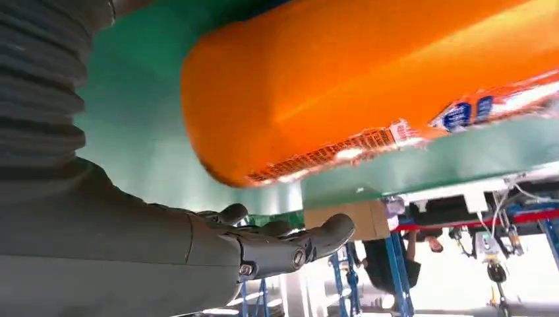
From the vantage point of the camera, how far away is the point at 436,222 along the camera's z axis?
3.008ft

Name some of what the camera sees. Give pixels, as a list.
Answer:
- orange bottle (369, 86)
